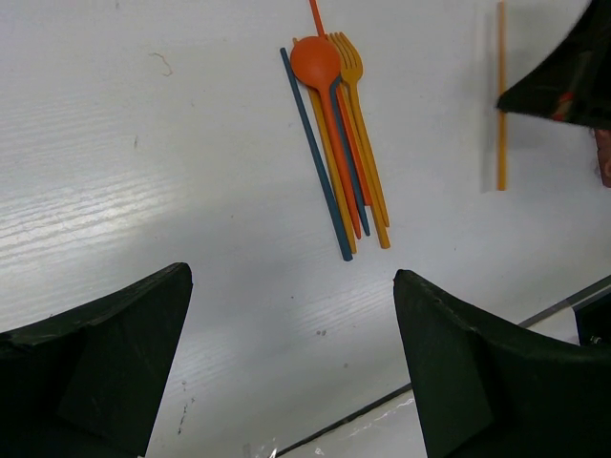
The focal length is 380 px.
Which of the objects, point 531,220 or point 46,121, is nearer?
point 46,121

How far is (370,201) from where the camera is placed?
1.108ft

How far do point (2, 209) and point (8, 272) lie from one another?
0.041 metres

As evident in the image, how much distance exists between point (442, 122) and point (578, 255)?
0.254 meters

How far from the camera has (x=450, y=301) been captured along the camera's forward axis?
0.107 m

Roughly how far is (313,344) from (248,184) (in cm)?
14.6

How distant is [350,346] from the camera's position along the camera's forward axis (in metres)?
0.336

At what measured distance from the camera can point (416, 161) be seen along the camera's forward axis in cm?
36.0

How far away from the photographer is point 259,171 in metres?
0.302

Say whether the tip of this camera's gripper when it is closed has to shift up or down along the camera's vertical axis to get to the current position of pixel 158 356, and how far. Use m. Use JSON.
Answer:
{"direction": "down", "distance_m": 0.023}

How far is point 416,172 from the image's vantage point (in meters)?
0.360

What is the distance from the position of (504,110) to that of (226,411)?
0.366 metres

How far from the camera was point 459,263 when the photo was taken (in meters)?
0.382

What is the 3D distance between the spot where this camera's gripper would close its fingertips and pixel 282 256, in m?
0.161

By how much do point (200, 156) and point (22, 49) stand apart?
0.128 m

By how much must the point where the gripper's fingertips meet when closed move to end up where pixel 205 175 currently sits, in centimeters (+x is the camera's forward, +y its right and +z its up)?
(13.7, -7.0, 6.1)

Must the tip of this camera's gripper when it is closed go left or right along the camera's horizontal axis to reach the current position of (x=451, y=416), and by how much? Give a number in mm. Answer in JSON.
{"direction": "right", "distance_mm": 43}

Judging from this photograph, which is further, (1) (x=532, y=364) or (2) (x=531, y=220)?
(2) (x=531, y=220)

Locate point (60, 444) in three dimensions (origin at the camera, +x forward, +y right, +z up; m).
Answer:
(0.075, -0.049, -0.043)

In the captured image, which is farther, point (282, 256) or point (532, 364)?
point (282, 256)

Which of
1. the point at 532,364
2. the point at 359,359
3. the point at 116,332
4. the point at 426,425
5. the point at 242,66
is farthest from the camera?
the point at 359,359

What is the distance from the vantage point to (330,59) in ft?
1.001

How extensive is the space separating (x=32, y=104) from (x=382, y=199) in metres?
0.274

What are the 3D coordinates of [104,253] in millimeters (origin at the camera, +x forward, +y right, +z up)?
(261, -141, -15)

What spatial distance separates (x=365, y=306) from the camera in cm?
34.1

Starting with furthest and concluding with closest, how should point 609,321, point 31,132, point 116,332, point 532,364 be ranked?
point 609,321 > point 31,132 > point 116,332 > point 532,364

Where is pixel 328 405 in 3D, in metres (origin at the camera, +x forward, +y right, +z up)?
(0.329, 0.021, -0.153)
